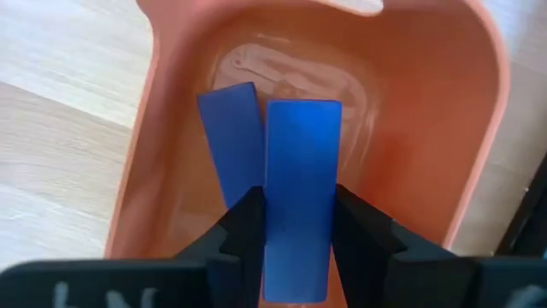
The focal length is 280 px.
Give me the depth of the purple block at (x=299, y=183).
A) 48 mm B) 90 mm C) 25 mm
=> B
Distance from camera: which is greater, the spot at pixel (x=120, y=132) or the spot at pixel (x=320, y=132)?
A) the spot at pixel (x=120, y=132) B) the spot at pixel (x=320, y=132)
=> A
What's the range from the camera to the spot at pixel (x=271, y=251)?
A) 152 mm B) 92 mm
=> B
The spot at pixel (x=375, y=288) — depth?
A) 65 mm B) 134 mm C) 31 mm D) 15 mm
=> A
